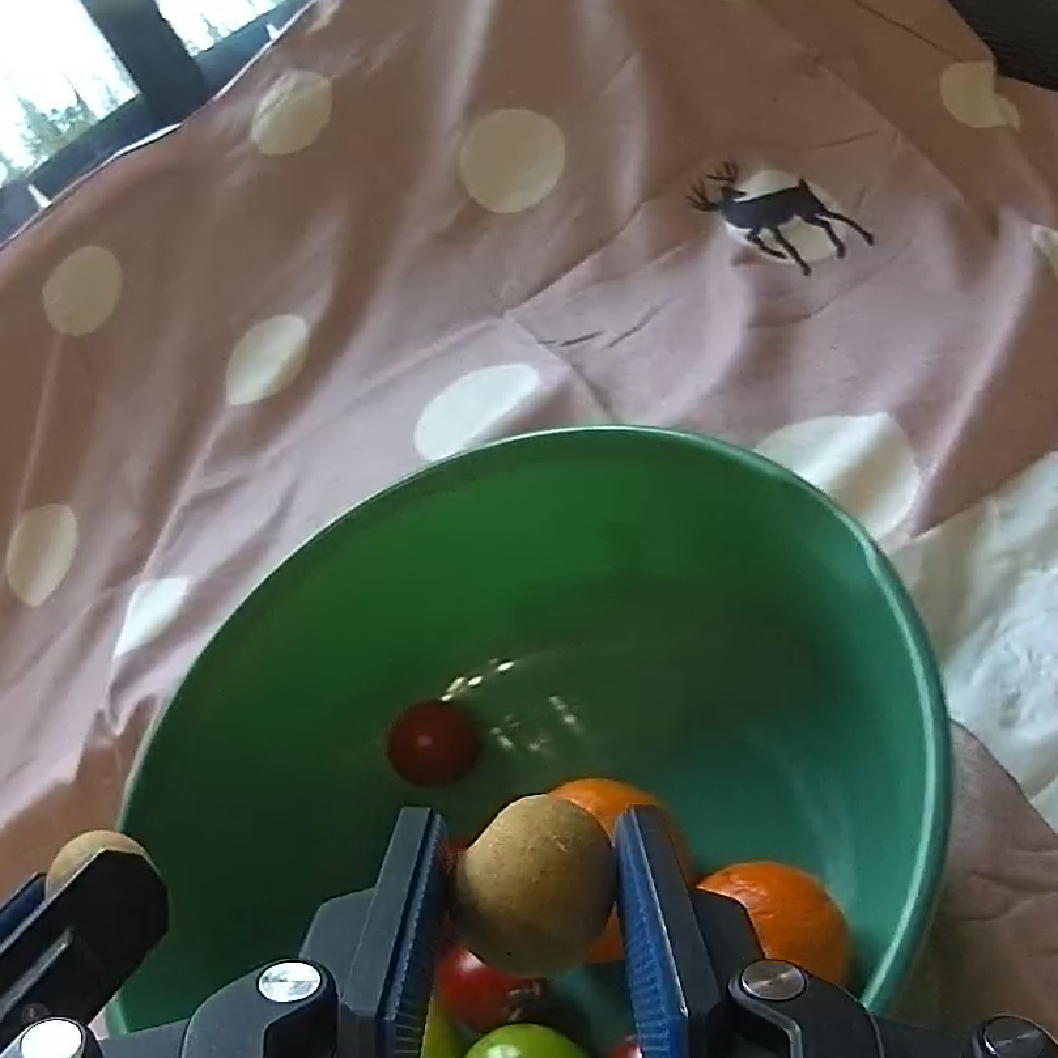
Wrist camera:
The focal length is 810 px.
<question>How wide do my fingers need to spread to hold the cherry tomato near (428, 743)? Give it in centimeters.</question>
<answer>I'd put it at 3.0 cm.</answer>
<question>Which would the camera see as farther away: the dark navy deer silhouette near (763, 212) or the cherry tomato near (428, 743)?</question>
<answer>The dark navy deer silhouette is farther.</answer>
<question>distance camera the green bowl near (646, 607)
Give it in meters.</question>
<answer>Depth: 0.244 m.</answer>
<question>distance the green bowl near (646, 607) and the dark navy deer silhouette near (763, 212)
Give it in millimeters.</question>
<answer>About 268 mm apart.</answer>
